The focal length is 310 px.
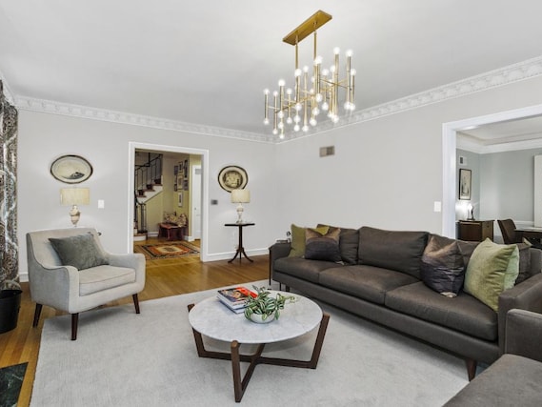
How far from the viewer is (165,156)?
972 centimetres

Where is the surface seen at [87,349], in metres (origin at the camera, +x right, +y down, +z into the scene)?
(-1.47, 1.17, 2.49)

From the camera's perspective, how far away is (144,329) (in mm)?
2863

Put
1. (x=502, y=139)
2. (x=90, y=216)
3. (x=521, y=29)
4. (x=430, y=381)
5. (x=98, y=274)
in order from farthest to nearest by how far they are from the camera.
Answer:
(x=502, y=139), (x=90, y=216), (x=98, y=274), (x=521, y=29), (x=430, y=381)

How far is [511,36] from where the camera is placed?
2544mm

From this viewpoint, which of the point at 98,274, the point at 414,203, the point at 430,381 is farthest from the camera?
the point at 414,203

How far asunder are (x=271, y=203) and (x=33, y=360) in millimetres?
4881

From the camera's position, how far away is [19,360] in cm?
234

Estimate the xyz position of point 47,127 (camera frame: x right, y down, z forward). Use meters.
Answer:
(-3.26, -1.11, 4.57)

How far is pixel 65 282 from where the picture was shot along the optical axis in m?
2.66

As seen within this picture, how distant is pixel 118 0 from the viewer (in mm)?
2192

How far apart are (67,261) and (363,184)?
13.0ft

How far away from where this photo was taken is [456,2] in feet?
7.00

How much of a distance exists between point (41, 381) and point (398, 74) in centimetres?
415

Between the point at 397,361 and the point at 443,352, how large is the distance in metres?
0.43

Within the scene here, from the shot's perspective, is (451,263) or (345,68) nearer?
(451,263)

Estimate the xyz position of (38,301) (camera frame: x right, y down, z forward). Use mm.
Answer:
(-2135, 903, 2881)

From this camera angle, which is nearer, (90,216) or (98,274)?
(98,274)

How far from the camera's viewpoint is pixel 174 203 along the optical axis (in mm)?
9911

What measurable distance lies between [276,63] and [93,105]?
315 cm

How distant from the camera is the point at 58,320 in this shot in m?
3.07

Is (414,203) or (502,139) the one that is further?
(502,139)

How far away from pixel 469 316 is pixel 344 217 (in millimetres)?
3124
